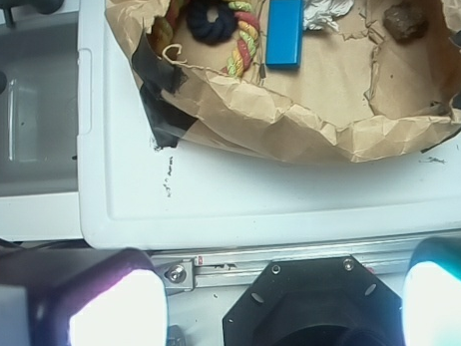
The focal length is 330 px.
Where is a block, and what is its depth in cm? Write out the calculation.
Position in the image: (283, 32)
Edges: (268, 31), (301, 33)
Size in pixels = sqrt((301 - 268)^2 + (33 - 31)^2) = 33 px
Physical size: about 3.0 cm
Depth = focal length * physical size / size in pixels = 330 * 3.0 / 33 = 30.0 cm
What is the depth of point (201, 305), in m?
0.286
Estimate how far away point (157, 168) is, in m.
0.297
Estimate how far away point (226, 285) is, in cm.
28.8
